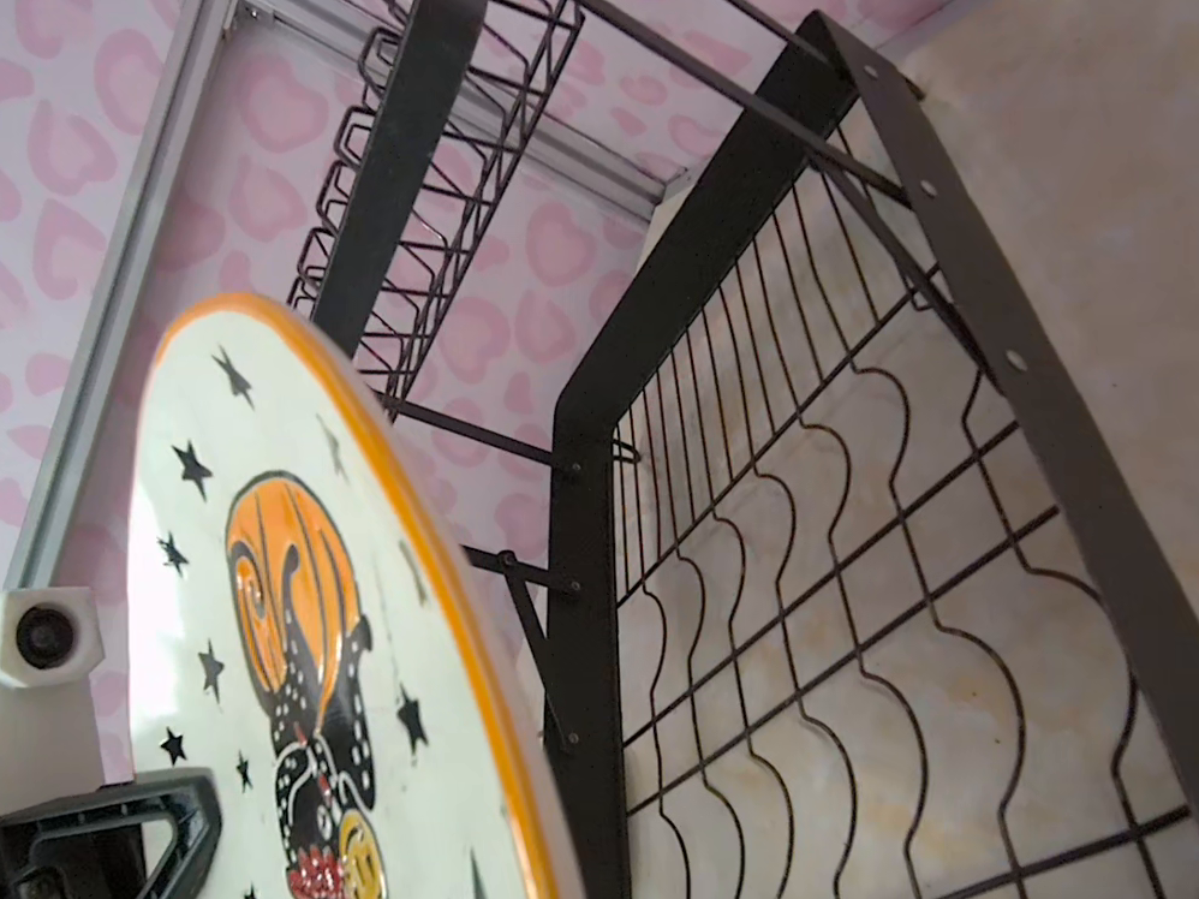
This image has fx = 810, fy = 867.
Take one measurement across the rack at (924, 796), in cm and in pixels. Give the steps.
Physical span ≈ 28.8 cm
Opposite edges: (509, 586), (1023, 292)
Span in pixels = √((1023 - 509)² + (586 - 292)²) = 592 px
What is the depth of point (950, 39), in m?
0.404
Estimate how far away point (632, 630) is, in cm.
47.9
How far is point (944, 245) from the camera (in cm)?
27.2
